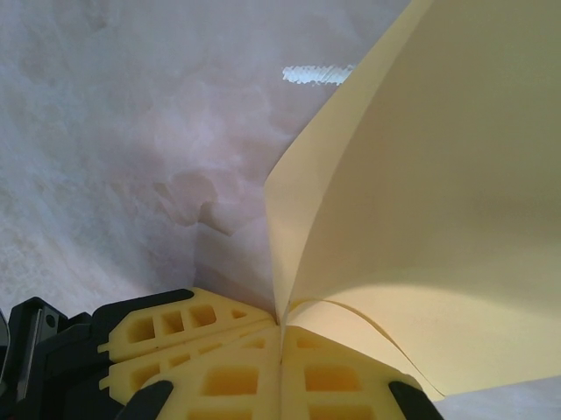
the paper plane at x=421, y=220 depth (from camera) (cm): 9
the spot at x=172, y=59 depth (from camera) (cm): 12
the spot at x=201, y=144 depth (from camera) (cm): 13
